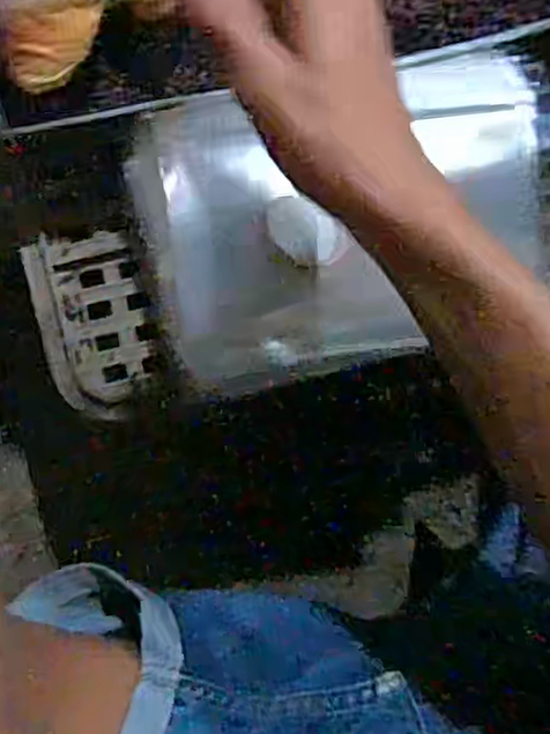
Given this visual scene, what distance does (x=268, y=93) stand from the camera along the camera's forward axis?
29.5 cm

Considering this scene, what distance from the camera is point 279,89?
0.967 feet

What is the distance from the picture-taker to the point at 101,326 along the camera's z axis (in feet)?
1.657

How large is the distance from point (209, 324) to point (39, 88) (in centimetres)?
16.0

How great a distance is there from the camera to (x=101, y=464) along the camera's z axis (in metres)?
0.495

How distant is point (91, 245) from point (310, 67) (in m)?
0.244

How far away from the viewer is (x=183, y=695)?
0.410 metres

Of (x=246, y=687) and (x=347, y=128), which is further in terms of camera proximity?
(x=246, y=687)

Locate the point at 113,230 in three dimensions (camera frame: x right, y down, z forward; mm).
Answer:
(-103, -87, 502)

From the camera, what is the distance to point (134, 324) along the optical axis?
508 mm

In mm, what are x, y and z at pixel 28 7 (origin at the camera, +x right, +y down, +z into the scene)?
(-126, -184, 397)

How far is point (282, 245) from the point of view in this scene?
0.449 m

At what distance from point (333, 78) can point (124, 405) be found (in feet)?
0.884

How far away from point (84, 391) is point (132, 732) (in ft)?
0.669

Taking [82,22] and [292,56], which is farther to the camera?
[82,22]

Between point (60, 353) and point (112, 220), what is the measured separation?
0.091m

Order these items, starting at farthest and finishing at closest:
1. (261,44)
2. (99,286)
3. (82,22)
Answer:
1. (99,286)
2. (82,22)
3. (261,44)

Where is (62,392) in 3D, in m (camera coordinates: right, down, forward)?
(-0.135, 0.016, 0.498)

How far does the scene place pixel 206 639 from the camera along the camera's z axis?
0.429 metres

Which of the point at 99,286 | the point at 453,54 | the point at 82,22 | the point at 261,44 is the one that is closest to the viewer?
the point at 261,44

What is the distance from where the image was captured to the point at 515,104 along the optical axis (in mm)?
446

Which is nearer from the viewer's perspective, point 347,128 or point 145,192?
point 347,128

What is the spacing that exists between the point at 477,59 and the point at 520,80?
0.088ft
